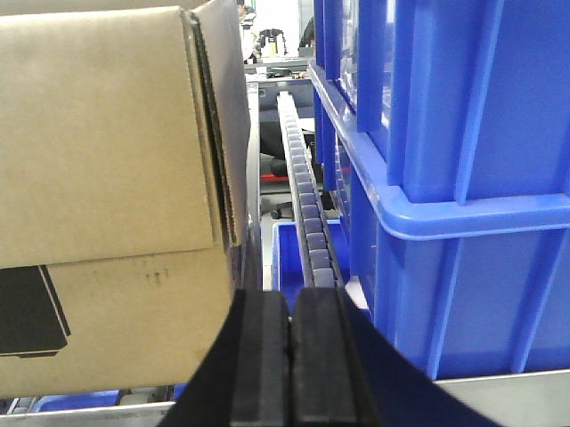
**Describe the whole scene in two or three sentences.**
A brown cardboard box stands on the left and a large blue plastic container stands on the right, with a narrow gap between them. Long rail-like strips run back through the gap towards a cluttered background. A dark, blurry gripper-like shape reaches up from the bottom of the view.

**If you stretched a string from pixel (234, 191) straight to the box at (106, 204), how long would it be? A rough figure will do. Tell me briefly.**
Estimated: 8 centimetres.

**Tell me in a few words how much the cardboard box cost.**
Can't tell from the photo.

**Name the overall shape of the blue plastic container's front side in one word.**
Rectangular

